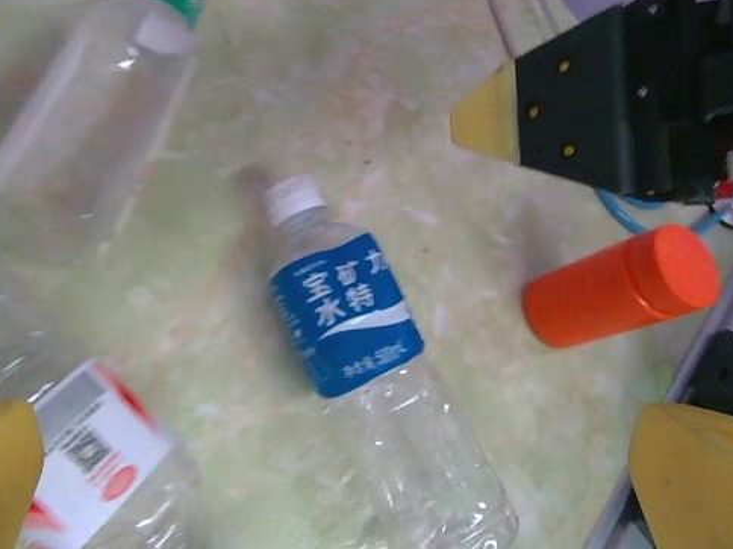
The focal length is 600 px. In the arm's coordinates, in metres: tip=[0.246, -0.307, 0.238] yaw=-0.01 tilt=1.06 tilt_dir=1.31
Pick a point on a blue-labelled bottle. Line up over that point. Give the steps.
Blue-labelled bottle: pixel (446, 516)
Spot straight below the gripper: (159, 471)
Error right in the picture ≈ 0.139 m
Error up in the picture ≈ -0.012 m
Picture right, in the arm's axes = (cos(yaw), sin(yaw)) = (cos(-0.01), sin(-0.01)) = (1.000, -0.010)
Picture up, in the arm's axes = (-sin(yaw), cos(yaw)) = (0.010, 1.000)
Move = error right × picture right + error up × picture up = 0.139 × (1.000, -0.010) + (-0.012) × (0.010, 1.000) = (0.139, -0.013) m
Goal = tip + move = (0.246, -0.307) + (0.139, -0.013) = (0.385, -0.320) m
Length of the move = √(0.139² + (-0.013)²) = 0.140 m
Lined up before moving (within 0.02 m)? 0.140 ≥ 0.02, so no
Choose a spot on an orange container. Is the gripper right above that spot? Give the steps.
Orange container: pixel (655, 277)
Spot straight below the gripper: (159, 471)
Error right in the picture ≈ 0.245 m
Error up in the picture ≈ 0.106 m
Picture right, in the arm's axes = (cos(yaw), sin(yaw)) = (cos(-0.01), sin(-0.01)) = (1.000, -0.010)
Picture up, in the arm's axes = (-sin(yaw), cos(yaw)) = (0.010, 1.000)
Move = error right × picture right + error up × picture up = 0.245 × (1.000, -0.010) + 0.106 × (0.010, 1.000) = (0.246, 0.104) m
Goal = tip + move = (0.246, -0.307) + (0.246, 0.104) = (0.492, -0.203) m
Length of the move = √(0.246² + 0.104²) = 0.267 m
Lined up (within 0.02 m)? 0.267 ≥ 0.02, so no
